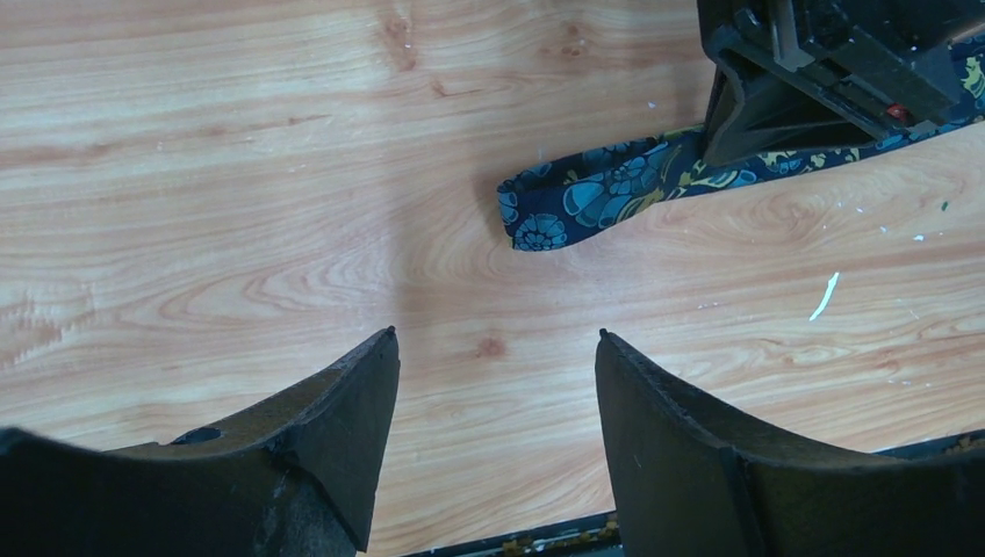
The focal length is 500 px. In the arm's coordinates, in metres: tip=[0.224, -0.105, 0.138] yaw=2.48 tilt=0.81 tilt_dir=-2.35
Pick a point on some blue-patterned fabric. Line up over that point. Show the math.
Blue-patterned fabric: at (583, 192)
Going straight down, the gripper lands at: (467, 294)
Offset right in the image ≈ 0.055 m
Offset up in the image ≈ 0.054 m
Image right, in the arm's axes = (cos(yaw), sin(yaw)) = (cos(2.48), sin(2.48)) = (-0.789, 0.614)
Image up, in the arm's axes = (-sin(yaw), cos(yaw)) = (-0.614, -0.789)
Move = offset right × image right + offset up × image up = 0.055 × (-0.789, 0.614) + 0.054 × (-0.614, -0.789) = (-0.077, -0.009) m
Target = tip + move = (0.224, -0.105) + (-0.077, -0.009) = (0.147, -0.114) m
Distance to move = √((-0.077)² + (-0.009)²) = 0.078 m
Lined up before moving (within 0.02 m)? 0.078 ≥ 0.02, so no
